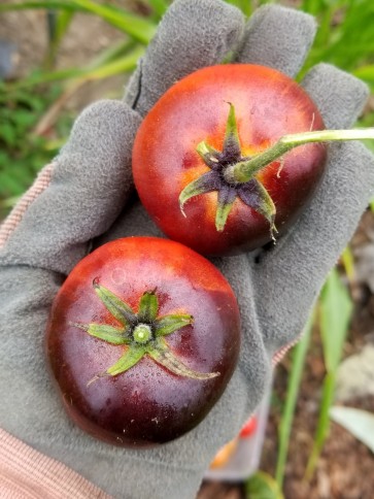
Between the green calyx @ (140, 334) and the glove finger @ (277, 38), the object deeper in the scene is the glove finger.
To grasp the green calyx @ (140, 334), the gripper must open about 4cm.
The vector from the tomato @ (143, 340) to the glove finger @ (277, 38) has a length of 13cm.
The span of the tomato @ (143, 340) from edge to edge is 6cm.
